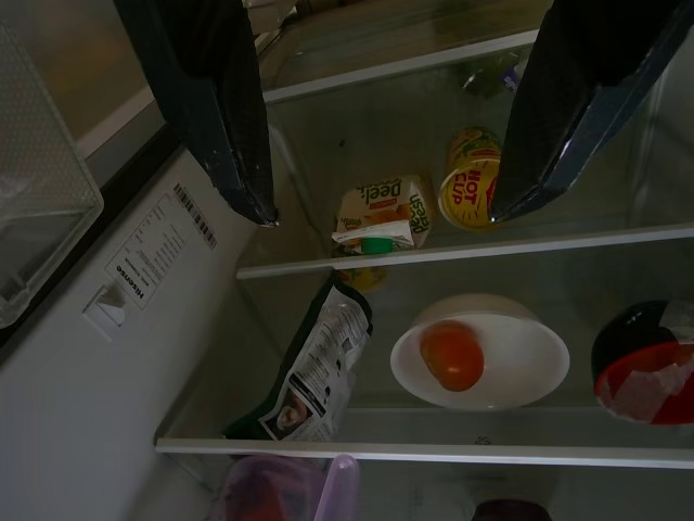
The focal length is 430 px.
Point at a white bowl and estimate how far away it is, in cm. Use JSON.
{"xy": [510, 364], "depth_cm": 43.8}
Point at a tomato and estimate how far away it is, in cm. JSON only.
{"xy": [451, 357], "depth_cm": 41.9}
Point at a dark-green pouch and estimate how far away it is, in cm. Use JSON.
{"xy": [313, 375], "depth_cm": 36.9}
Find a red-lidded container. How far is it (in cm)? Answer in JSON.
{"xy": [645, 375], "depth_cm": 41.2}
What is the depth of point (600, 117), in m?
0.070
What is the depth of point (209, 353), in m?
0.410
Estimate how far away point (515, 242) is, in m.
0.364
